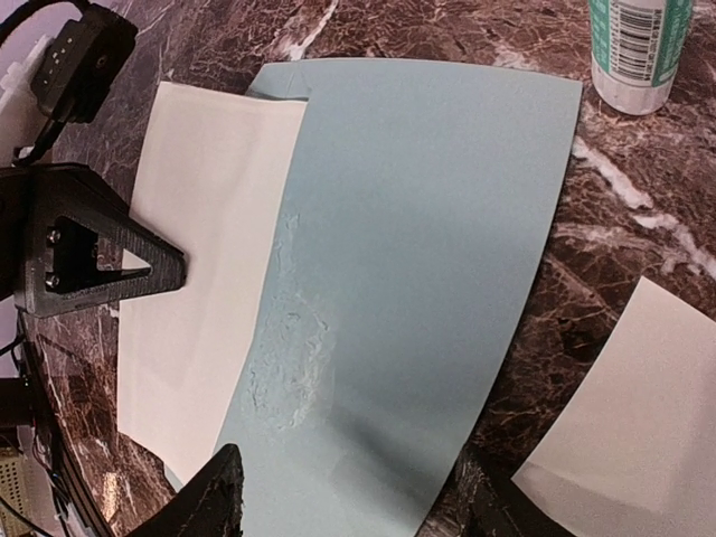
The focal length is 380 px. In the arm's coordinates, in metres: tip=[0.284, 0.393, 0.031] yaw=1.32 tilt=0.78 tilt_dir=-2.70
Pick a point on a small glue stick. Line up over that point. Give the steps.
Small glue stick: pixel (638, 34)
Where the gripper would land: (380, 446)
Offset right in the picture ≈ 0.077 m
Offset up in the picture ≈ 0.090 m
Picture right, in the arm's axes = (cos(yaw), sin(yaw)) = (cos(1.32), sin(1.32)) = (0.248, 0.969)
Picture up, in the arm's axes = (-sin(yaw), cos(yaw)) = (-0.969, 0.248)
Move = offset right × picture right + offset up × picture up = 0.077 × (0.248, 0.969) + 0.090 × (-0.969, 0.248) = (-0.068, 0.097) m
Goal = tip + move = (0.284, 0.393) + (-0.068, 0.097) = (0.216, 0.490) m
Length of the move = √((-0.068)² + 0.097²) = 0.118 m
Lined up before the move (within 0.02 m)? 0.118 ≥ 0.02, so no
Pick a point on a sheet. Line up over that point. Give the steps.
Sheet: pixel (622, 464)
Where the gripper would land: (380, 446)
Offset right in the picture ≈ 0.070 m
Offset up in the picture ≈ -0.001 m
Picture right, in the arm's axes = (cos(yaw), sin(yaw)) = (cos(1.32), sin(1.32)) = (0.248, 0.969)
Picture up, in the arm's axes = (-sin(yaw), cos(yaw)) = (-0.969, 0.248)
Move = offset right × picture right + offset up × picture up = 0.070 × (0.248, 0.969) + (-0.001) × (-0.969, 0.248) = (0.018, 0.068) m
Goal = tip + move = (0.284, 0.393) + (0.018, 0.068) = (0.302, 0.461) m
Length of the move = √(0.018² + 0.068²) = 0.070 m
Lined up before the move (within 0.02 m)? 0.070 ≥ 0.02, so no
